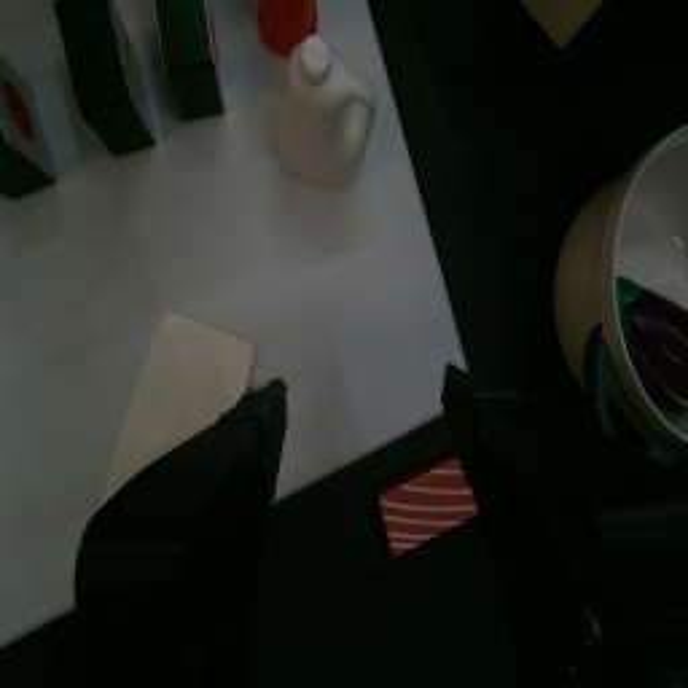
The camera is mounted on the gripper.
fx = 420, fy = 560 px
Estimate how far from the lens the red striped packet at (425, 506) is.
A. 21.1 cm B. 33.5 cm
A.
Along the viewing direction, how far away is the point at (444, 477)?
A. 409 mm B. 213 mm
B.
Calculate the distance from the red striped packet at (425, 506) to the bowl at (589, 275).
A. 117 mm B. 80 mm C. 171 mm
A.
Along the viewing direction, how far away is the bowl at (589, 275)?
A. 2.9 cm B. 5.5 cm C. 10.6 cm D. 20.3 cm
D.
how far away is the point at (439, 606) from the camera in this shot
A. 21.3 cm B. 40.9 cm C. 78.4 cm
A.
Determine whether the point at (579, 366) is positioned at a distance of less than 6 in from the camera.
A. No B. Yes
A.
